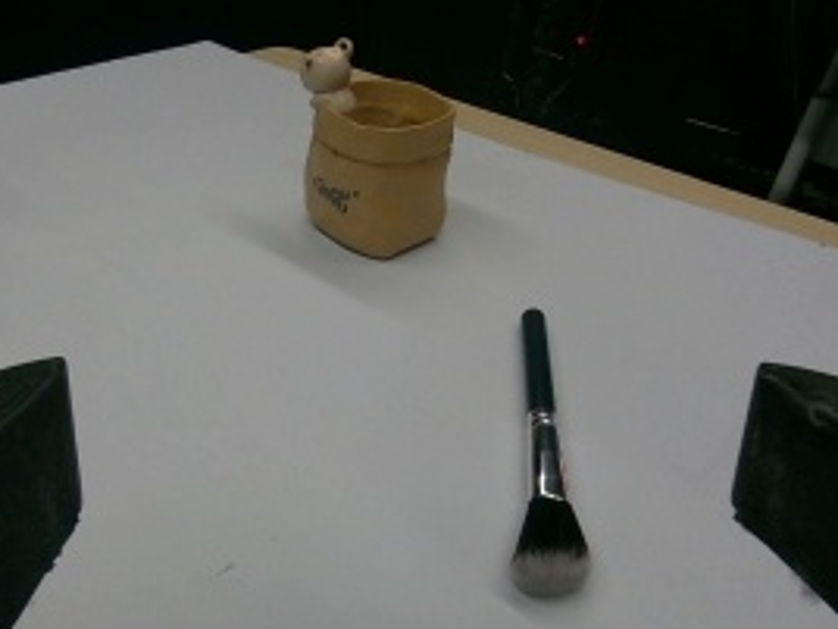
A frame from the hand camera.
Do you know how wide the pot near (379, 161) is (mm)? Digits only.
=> 77
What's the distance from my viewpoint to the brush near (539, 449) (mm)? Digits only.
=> 261
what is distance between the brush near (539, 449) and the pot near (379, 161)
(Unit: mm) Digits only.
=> 167
